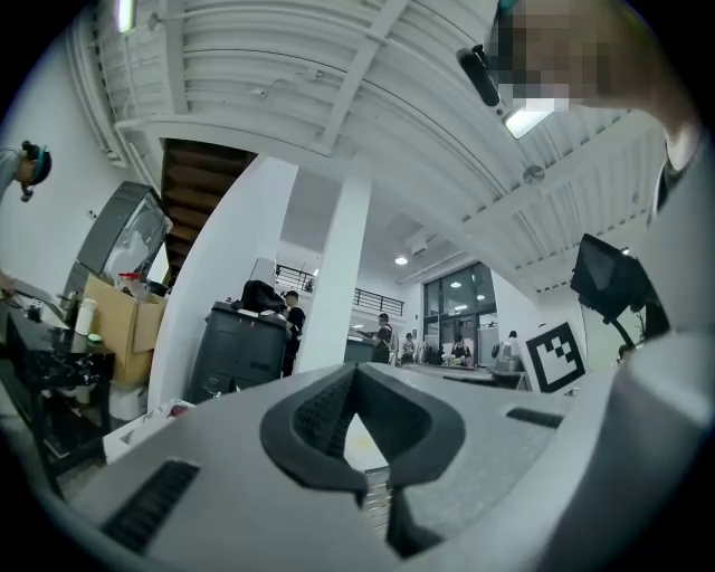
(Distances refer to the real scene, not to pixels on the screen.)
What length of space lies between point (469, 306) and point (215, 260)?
665.2 centimetres

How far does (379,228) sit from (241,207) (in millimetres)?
4556

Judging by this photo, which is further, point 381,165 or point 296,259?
point 296,259

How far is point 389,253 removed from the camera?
6389 millimetres

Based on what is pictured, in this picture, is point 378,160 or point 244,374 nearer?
point 244,374

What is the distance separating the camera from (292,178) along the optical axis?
2.477 metres

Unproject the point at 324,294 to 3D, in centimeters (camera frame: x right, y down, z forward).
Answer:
(-16.7, 5.7, 86.0)

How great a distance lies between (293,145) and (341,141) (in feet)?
1.468

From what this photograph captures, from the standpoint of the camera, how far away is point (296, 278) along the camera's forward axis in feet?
21.224

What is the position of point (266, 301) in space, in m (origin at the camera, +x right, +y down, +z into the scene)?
(-0.635, 0.124, 1.097)

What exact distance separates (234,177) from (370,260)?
18.587 ft

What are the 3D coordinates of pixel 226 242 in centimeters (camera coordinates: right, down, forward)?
(-102.2, -31.8, 110.6)

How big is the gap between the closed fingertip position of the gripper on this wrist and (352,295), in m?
0.811

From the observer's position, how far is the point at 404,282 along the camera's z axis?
7.017 m

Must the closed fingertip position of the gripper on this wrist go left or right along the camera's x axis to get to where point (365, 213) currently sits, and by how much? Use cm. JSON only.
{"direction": "right", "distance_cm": 5.7}

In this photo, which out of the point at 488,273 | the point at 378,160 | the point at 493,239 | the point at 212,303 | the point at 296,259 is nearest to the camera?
the point at 212,303

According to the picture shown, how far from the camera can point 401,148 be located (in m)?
1.256

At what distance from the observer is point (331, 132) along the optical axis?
1066 mm

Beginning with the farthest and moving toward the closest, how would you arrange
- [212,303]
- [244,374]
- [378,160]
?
[378,160] → [212,303] → [244,374]

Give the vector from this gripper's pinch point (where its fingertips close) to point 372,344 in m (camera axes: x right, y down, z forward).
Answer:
(0.121, 0.450, 1.220)

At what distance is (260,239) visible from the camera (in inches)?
80.39

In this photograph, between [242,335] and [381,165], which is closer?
[242,335]

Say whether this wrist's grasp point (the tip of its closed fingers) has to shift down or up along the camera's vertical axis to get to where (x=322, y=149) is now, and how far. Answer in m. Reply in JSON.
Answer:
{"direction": "up", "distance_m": 1.175}

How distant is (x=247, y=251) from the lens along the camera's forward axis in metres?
1.683

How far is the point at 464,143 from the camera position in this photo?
3.466 ft

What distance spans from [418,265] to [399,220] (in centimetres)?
263.9

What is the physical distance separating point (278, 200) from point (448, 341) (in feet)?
21.525
